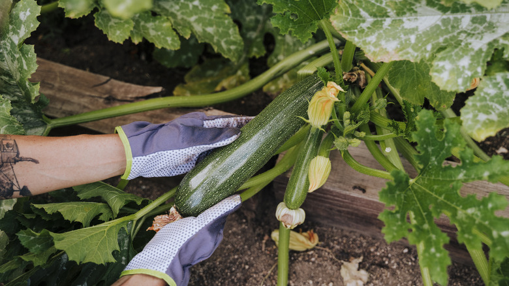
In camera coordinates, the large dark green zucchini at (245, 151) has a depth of 29.5 inches.
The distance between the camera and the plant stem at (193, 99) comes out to 35.9 inches.
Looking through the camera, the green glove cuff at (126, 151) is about 29.0 inches away.
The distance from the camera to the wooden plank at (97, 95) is 39.2 inches.
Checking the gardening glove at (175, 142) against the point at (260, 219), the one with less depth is the gardening glove at (175, 142).
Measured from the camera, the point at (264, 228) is 39.2 inches away.
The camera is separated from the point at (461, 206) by 23.1 inches.
